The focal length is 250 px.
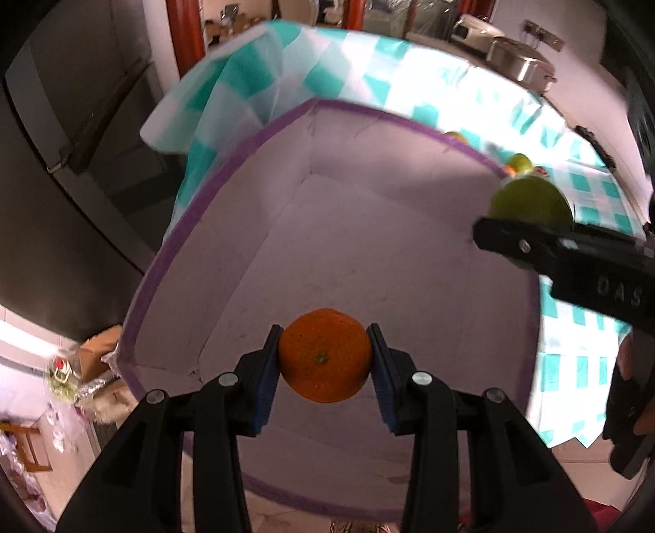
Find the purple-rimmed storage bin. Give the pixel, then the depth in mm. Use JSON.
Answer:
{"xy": [369, 230], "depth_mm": 288}

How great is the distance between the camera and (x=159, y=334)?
5.49 inches

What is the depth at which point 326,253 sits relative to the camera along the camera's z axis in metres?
0.271

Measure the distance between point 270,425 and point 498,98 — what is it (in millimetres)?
660

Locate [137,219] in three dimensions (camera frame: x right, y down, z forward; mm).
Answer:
(-378, -99, 393)

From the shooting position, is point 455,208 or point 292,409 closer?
point 292,409

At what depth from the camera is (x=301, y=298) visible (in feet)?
0.808

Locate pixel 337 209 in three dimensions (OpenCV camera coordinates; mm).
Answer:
(13, -72, 299)

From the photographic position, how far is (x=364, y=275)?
0.263 m

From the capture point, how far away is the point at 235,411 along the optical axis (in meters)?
0.065

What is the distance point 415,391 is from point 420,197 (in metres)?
0.272

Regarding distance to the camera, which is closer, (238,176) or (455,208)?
(238,176)

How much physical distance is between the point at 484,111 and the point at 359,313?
49.4 cm

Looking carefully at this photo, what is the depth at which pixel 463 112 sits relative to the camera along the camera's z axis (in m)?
0.387

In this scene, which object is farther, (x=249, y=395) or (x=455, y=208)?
(x=455, y=208)

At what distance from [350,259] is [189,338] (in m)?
0.179

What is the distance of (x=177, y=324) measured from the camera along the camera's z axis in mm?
164

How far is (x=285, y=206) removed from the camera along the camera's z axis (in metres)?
0.294
